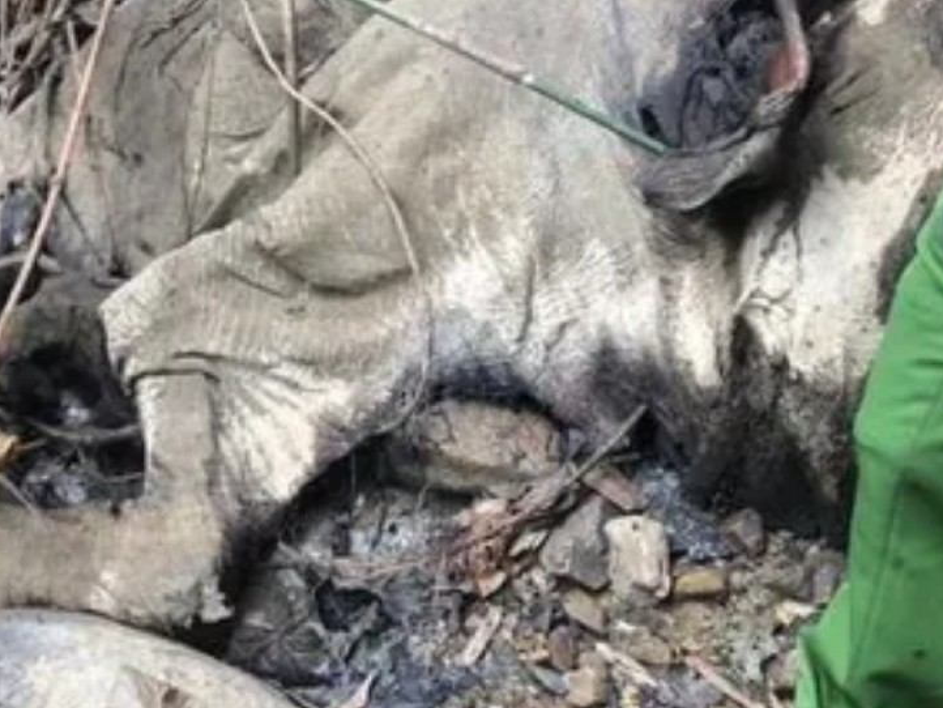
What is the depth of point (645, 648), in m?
2.939
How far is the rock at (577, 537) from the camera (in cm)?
308.6
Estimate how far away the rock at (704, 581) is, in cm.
299.8
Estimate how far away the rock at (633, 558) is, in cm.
303.7
